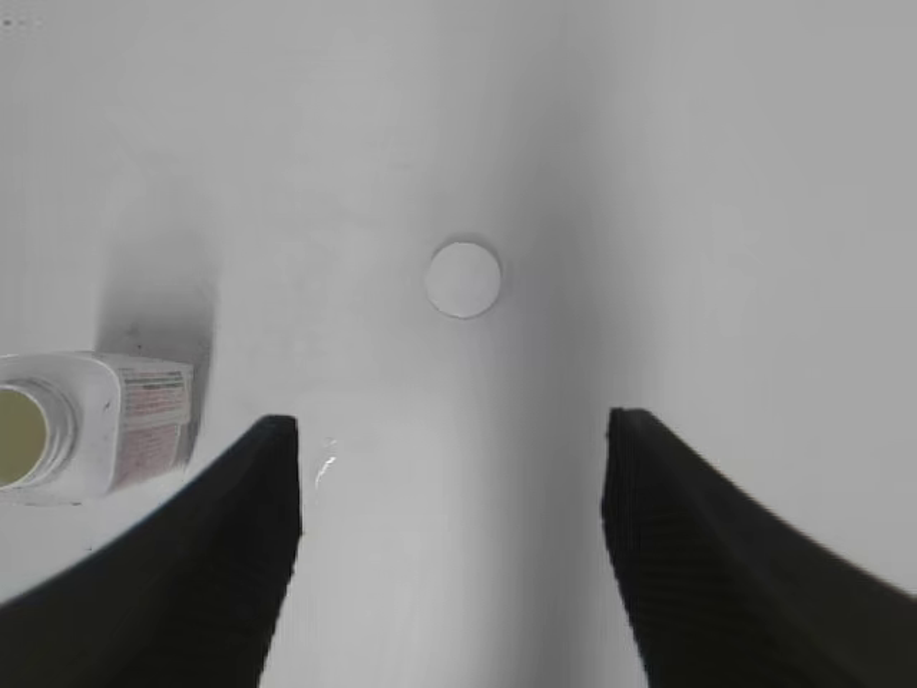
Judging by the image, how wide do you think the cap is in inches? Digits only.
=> 1.5
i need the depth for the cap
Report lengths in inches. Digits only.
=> 14.2
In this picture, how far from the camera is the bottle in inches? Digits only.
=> 10.4
